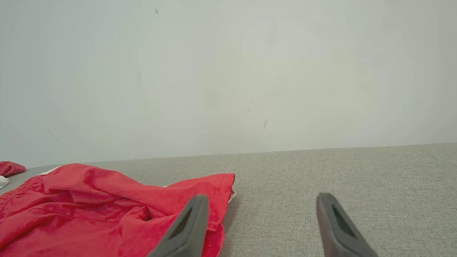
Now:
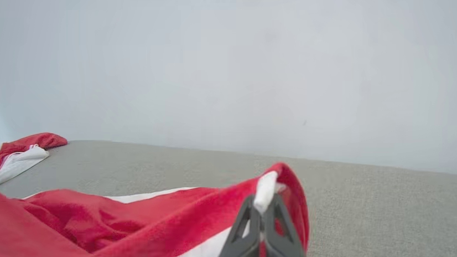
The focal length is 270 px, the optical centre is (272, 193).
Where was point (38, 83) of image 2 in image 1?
out of view
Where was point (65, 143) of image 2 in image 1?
[23, 170]
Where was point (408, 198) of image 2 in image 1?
[367, 164]
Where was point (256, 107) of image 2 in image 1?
[218, 113]
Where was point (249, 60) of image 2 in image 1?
[206, 69]
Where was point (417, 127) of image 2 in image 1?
[364, 114]
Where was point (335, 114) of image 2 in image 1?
[291, 111]
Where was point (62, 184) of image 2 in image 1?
hidden
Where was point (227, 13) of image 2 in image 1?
[179, 28]
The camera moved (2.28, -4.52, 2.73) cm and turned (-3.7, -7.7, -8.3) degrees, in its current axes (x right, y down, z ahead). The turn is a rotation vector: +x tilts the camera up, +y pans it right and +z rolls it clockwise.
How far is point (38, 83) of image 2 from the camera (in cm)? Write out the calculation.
Same point in image 1: out of view, so can't triangulate
Depth by eye ~ 76.6 cm
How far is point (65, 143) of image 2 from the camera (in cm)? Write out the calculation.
Same point in image 1: (23, 170)
Lens distortion: too large to triangulate
Depth by eye ~ 57.9 cm
